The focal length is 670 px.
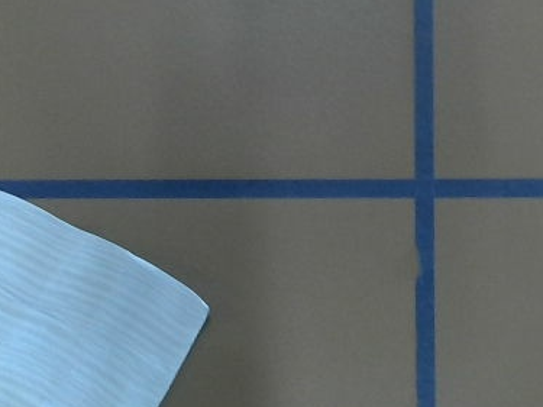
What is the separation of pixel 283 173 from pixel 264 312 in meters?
0.073

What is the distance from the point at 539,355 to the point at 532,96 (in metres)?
0.134

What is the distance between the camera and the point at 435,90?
34.6 cm

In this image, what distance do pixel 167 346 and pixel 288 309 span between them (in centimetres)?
6.6

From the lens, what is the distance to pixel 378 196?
0.347 m

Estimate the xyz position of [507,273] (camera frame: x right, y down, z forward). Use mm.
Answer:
(122, 36, 341)

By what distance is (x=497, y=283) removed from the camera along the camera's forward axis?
341 mm

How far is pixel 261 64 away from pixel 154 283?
0.128 m

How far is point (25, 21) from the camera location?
1.189ft

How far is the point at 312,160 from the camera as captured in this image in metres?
0.349

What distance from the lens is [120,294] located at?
0.353m

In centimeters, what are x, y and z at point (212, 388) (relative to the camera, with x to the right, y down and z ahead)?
(-3.1, 9.7, 35.0)

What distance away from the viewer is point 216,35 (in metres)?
0.355

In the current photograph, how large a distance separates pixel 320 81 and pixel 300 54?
18mm

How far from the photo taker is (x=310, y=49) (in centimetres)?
35.2

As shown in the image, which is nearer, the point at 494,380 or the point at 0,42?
the point at 494,380

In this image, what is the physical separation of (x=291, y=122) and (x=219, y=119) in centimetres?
3.8

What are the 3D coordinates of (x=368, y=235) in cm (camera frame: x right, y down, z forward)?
(5.0, 1.7, 34.6)

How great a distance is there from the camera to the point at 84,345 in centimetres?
35.3
